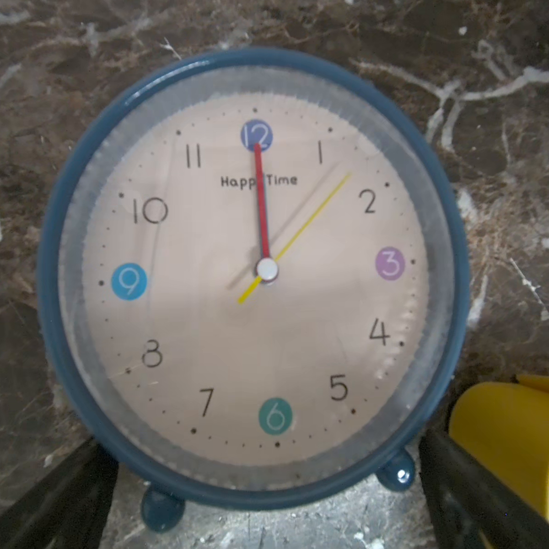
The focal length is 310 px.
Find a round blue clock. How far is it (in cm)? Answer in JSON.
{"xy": [255, 277], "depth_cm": 9.5}
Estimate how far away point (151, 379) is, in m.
0.088
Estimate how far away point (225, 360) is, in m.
0.091
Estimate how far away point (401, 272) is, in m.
0.100
